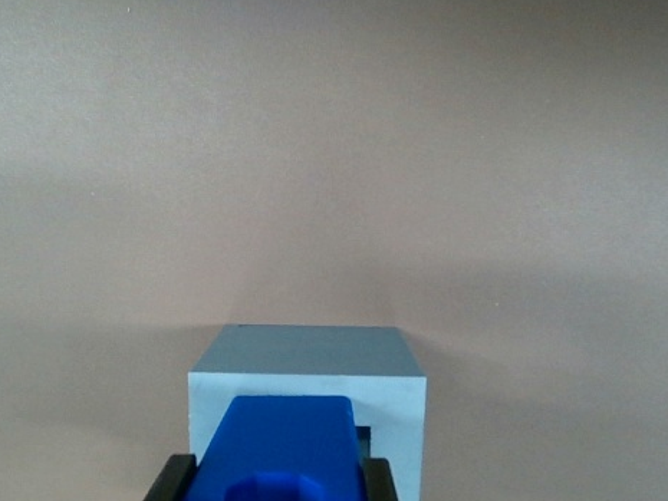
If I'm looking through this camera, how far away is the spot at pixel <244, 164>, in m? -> Roughly 0.273 metres.
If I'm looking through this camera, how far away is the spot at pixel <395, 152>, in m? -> Roughly 0.275 metres.
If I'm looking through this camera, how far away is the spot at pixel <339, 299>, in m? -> Roughly 0.281 metres.
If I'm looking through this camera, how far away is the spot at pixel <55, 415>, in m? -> Roughly 0.282 metres.
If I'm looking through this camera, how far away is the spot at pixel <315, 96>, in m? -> Roughly 0.271 metres.
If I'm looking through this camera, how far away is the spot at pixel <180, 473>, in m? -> Roughly 0.131 metres.
